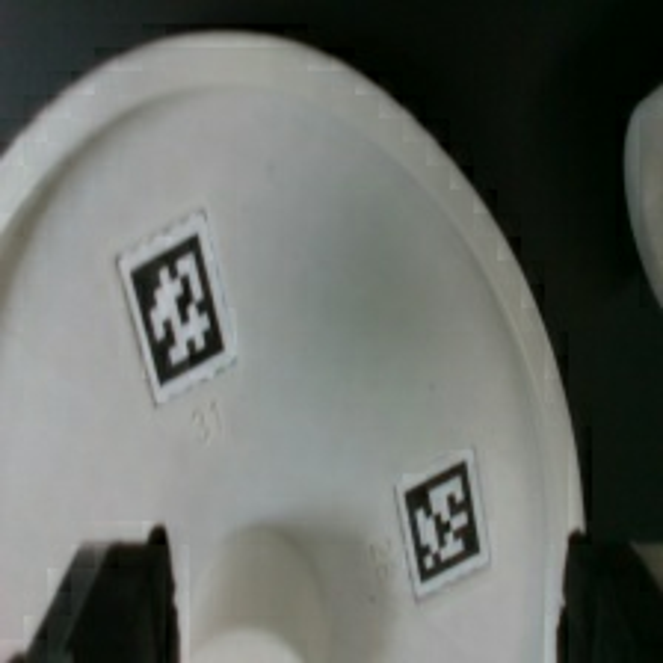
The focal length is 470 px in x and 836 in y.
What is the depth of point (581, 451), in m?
0.152
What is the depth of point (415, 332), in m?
0.134
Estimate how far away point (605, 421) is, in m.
0.150
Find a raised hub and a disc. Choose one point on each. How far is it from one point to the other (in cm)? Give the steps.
Raised hub: pixel (282, 578), depth ≈ 13.9 cm
Disc: pixel (297, 267), depth ≈ 12.9 cm
Offset across the image ≈ 5.1 cm
Depth offset = 13.9 - 12.9 = 1.0 cm
Straight-line distance = √(offset across the image² + depth offset²) = √(5.1² + 1.0²) = 5.2 cm
